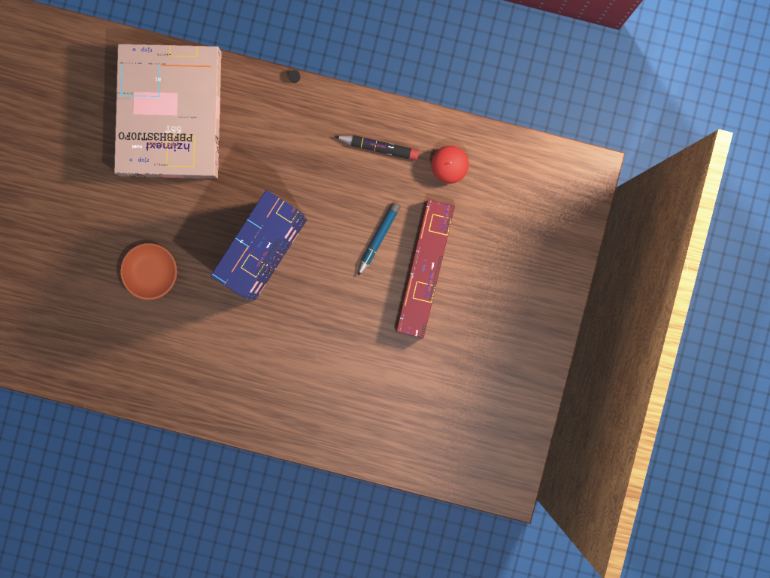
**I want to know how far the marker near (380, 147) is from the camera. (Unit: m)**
2.77 metres

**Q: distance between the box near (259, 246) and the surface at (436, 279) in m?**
0.32 metres

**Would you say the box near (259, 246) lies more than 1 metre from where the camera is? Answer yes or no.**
yes

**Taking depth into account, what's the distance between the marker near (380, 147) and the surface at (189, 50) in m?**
0.34 metres

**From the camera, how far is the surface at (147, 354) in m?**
2.78 metres

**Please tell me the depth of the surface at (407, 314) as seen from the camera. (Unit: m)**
2.74 metres

